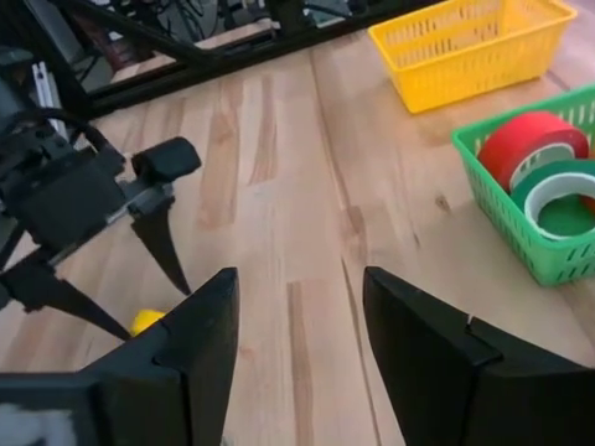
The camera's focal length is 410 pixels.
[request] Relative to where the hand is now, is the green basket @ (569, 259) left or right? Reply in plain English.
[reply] To bring the tool in line with the green basket, nudge it right.
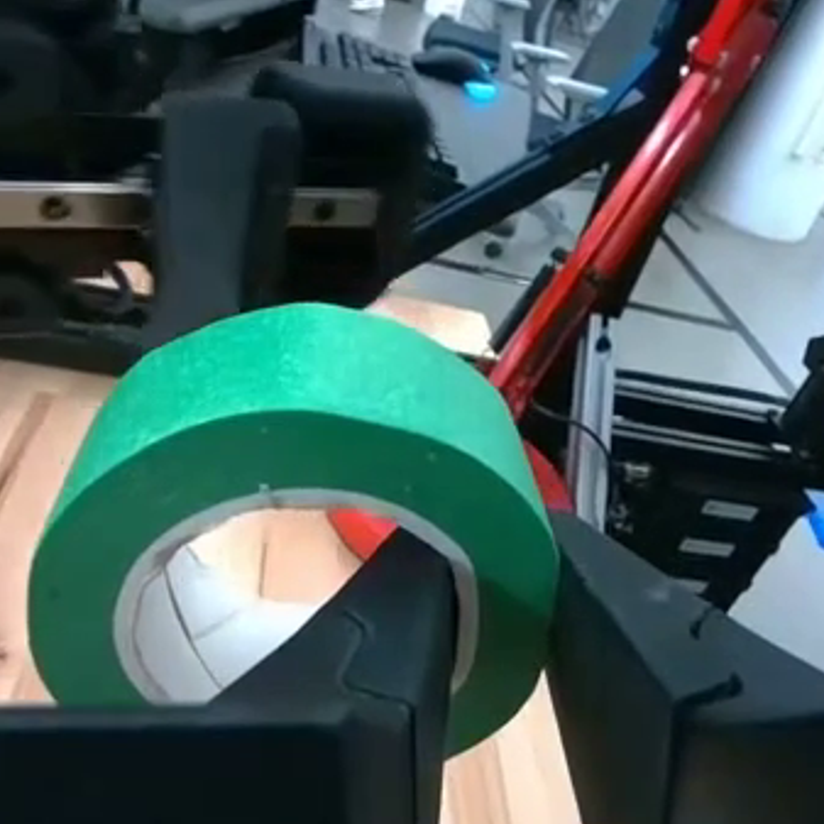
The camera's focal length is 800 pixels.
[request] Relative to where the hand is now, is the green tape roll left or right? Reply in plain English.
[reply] To bring the tool in line with the green tape roll, nudge it left.
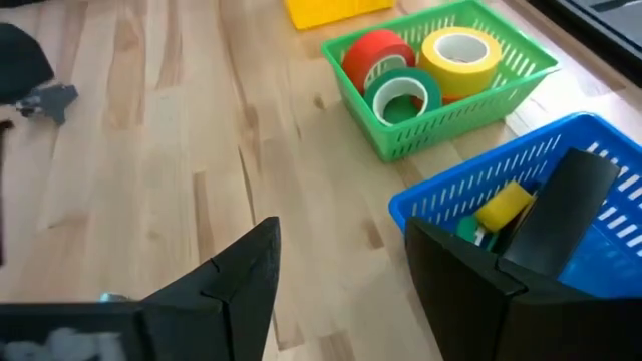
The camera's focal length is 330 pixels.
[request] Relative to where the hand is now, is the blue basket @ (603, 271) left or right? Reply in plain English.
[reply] To bring the tool in line with the blue basket @ (603, 271), nudge it right.
